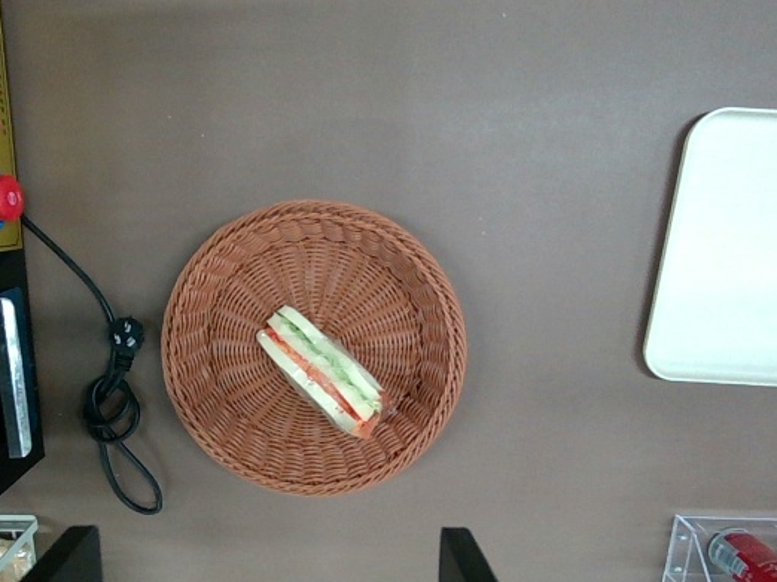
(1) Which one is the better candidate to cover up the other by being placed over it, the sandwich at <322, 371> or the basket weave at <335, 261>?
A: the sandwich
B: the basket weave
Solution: B: the basket weave
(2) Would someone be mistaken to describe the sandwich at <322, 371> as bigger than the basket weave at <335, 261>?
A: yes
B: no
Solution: A: yes
